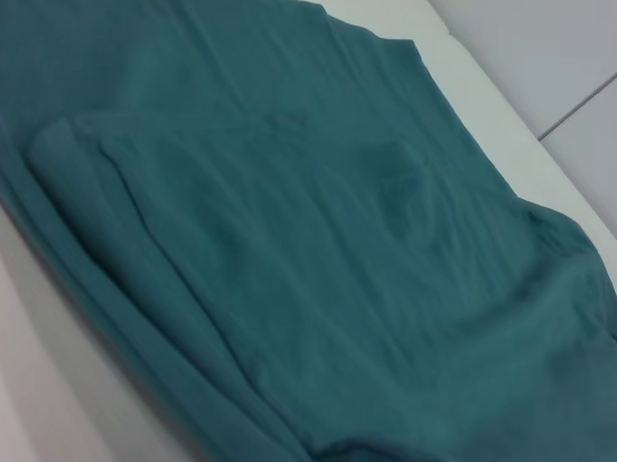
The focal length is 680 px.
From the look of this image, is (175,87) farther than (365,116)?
No

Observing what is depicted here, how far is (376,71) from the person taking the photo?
0.59 m

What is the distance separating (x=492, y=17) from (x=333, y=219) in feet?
2.22

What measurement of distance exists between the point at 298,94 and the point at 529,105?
56.3cm

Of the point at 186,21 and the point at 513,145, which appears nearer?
the point at 186,21

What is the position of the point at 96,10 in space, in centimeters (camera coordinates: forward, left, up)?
(35.3, 10.9, 11.4)

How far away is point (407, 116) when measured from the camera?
1.891 ft

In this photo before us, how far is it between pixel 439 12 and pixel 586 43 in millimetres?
215

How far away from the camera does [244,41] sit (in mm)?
452

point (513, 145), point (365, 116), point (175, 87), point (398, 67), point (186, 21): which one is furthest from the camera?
point (513, 145)

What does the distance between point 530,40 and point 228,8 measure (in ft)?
1.92

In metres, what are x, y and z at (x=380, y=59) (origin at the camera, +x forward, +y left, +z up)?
(0.609, -0.064, 0.153)

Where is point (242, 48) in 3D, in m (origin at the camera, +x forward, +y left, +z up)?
(0.445, 0.043, 0.119)

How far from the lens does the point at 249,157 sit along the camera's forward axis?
373 mm

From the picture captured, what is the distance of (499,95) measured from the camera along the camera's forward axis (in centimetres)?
92.0

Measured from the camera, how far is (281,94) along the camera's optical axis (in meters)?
0.44

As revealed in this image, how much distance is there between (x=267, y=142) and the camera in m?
0.40

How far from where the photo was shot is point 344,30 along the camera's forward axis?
589mm

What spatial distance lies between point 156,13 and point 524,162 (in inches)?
20.11

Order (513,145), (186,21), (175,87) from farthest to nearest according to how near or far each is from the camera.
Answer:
1. (513,145)
2. (186,21)
3. (175,87)

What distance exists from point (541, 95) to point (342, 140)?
0.55 m

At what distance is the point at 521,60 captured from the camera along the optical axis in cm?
93.0

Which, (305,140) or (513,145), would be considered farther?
(513,145)
